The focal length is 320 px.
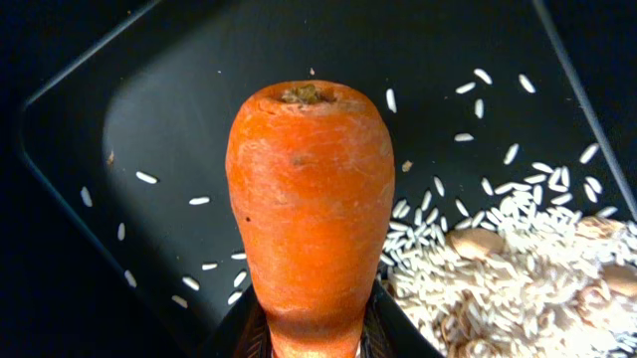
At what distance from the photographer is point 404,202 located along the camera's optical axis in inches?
4.39

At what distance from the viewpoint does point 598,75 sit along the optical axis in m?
0.100

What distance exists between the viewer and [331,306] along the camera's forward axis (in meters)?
0.073

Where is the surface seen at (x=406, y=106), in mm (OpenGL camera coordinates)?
(28, 24, -105)

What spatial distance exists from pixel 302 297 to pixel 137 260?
0.266ft

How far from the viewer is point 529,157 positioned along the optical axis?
0.352 feet

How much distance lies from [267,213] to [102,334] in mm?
94

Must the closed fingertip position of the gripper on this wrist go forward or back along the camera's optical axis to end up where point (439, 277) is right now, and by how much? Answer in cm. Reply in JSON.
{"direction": "forward", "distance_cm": 1.9}

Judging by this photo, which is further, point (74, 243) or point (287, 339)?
point (74, 243)

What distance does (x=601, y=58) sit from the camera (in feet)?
0.325

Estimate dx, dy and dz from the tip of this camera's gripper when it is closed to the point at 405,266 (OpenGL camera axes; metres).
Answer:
(0.032, 0.003, -0.020)

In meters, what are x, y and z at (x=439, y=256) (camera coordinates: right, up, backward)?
(0.042, -0.027, -0.113)

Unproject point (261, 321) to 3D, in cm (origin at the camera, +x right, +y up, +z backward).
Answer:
(-1.3, -3.3, -7.4)

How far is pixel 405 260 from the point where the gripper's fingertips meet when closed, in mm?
38

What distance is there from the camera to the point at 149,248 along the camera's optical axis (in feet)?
0.388

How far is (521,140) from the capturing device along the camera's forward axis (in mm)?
106

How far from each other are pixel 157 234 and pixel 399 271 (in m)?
0.089

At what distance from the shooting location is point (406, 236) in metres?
0.114

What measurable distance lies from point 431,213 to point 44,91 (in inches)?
5.39

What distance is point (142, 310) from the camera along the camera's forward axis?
122 mm

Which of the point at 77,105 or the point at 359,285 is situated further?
the point at 77,105

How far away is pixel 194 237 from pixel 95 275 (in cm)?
3.8

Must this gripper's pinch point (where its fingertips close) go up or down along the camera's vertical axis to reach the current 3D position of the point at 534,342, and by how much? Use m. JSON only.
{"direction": "down", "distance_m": 0.022}

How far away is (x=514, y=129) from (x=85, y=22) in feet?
0.466
